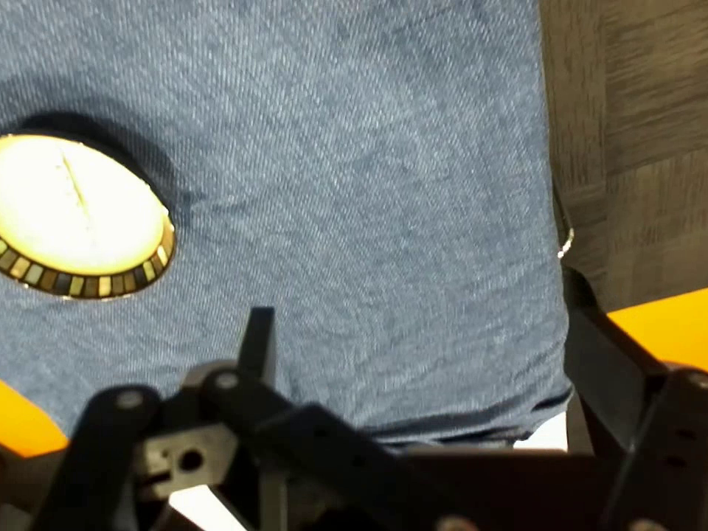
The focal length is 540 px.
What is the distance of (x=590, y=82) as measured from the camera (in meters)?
1.34

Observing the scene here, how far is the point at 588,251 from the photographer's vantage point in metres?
1.75

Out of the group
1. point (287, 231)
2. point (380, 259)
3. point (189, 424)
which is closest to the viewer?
point (189, 424)

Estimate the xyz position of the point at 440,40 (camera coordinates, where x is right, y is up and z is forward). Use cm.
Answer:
(7.2, 18.9, 46.2)

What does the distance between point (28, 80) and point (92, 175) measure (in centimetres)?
9.5

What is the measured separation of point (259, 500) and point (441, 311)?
63.0cm

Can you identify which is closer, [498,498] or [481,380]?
[498,498]

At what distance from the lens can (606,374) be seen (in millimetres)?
142

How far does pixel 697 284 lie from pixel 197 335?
182.1 centimetres

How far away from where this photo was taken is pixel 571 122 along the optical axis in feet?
4.62

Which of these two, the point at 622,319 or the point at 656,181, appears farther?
the point at 622,319

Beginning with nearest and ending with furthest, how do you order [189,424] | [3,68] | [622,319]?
[189,424]
[3,68]
[622,319]

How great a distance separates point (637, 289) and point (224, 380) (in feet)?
6.71

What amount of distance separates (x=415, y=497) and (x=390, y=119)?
18.38 inches

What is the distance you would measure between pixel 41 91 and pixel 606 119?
1.34 meters

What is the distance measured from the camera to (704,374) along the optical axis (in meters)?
0.12

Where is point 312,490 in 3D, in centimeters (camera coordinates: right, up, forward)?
(-0.7, -3.6, 8.6)

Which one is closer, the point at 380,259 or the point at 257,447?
the point at 257,447

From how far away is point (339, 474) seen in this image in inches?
3.23

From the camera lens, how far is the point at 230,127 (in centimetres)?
49.5

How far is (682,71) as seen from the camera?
1342 mm

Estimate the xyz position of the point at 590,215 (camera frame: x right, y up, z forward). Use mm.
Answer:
(693, 147, 1646)

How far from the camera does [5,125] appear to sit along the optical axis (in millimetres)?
470
